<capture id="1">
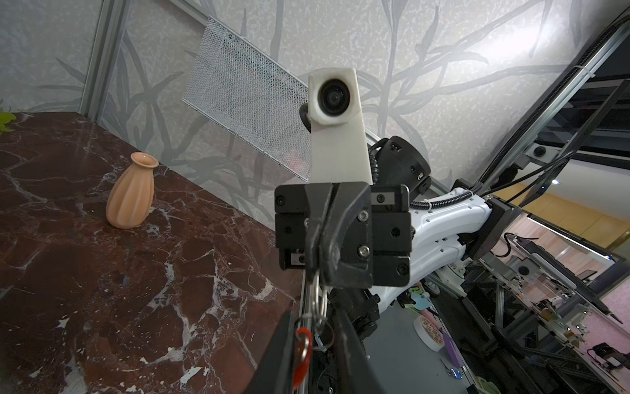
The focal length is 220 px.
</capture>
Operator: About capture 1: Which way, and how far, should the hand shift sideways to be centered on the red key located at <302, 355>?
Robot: left 0.3 cm
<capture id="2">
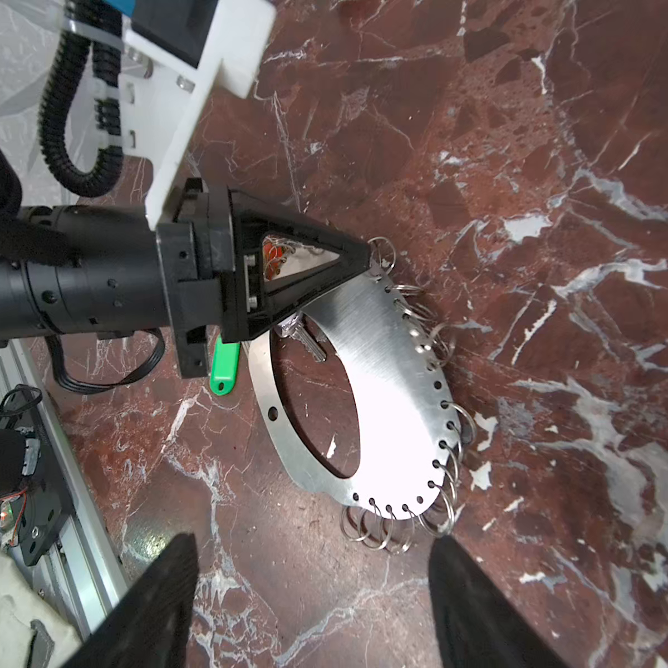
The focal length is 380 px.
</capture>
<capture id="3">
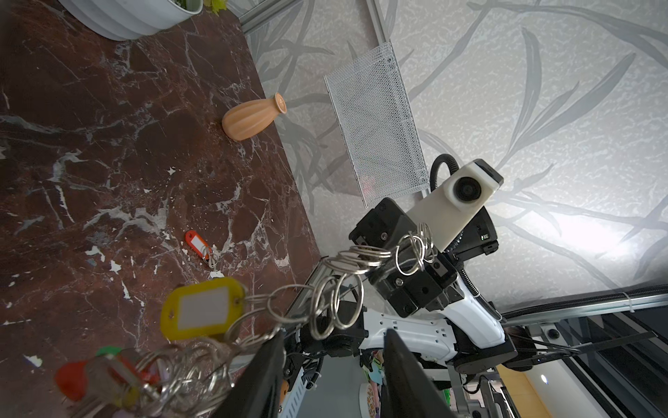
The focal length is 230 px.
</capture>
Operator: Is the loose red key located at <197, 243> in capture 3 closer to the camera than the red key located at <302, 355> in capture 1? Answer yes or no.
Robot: no
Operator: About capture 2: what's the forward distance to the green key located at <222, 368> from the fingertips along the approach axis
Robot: roughly 18.1 cm
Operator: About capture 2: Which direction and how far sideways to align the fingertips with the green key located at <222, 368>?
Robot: left 6.0 cm
